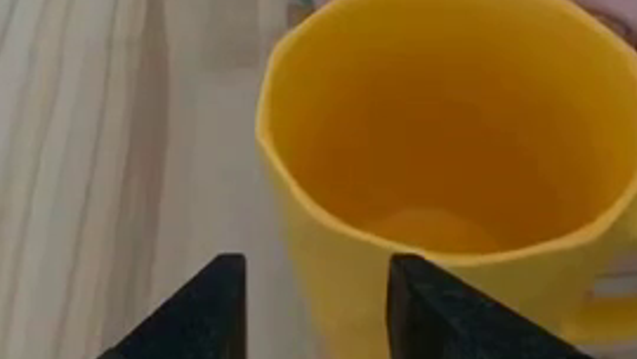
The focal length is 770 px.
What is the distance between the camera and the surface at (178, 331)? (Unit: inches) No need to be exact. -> 3 inches
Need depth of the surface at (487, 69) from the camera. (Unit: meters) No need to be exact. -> 0.21 meters
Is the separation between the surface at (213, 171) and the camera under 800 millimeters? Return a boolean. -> true
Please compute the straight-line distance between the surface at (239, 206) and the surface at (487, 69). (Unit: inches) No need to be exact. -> 12 inches
